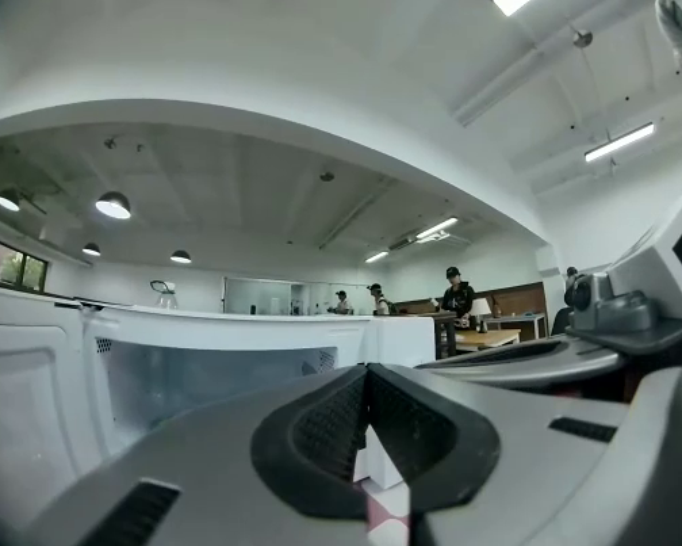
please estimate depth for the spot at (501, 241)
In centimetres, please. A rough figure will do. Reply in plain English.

Looks like 381cm.

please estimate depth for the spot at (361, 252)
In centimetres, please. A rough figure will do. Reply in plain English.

Looks like 578cm.

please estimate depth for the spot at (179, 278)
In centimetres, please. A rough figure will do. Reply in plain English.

Looks like 426cm.

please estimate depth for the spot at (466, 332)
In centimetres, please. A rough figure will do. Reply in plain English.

Looks like 188cm.

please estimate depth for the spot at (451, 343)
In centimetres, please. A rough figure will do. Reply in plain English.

Looks like 131cm.

